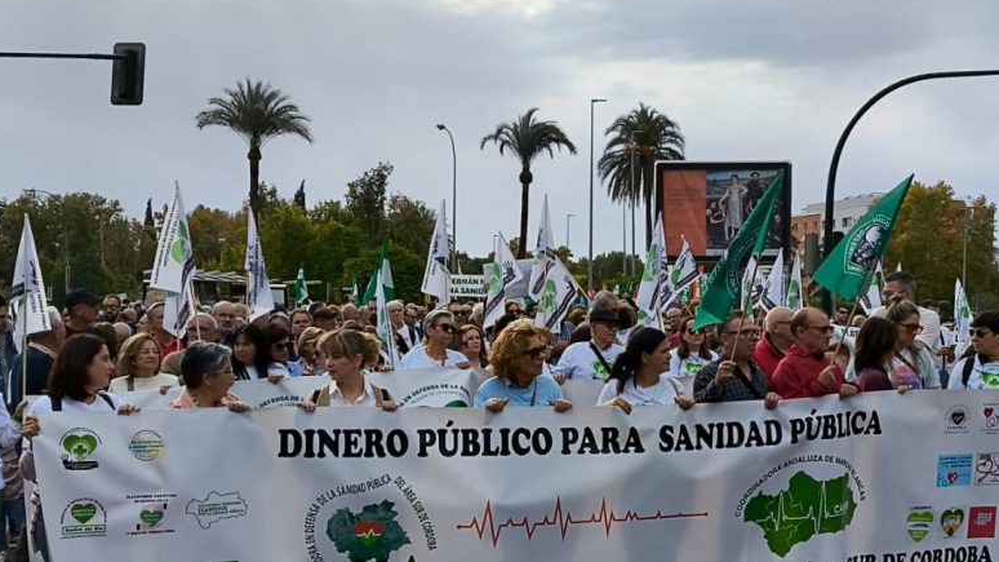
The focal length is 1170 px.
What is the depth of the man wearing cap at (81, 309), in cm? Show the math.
Edge pixels: (81, 289), (81, 333)
True size: about 32.6 cm
Size in pixels = 333 - 289 = 44 px
Depth = focal length * true size / size in pixels = 1170 * 32.6 / 44 = 866.9 cm
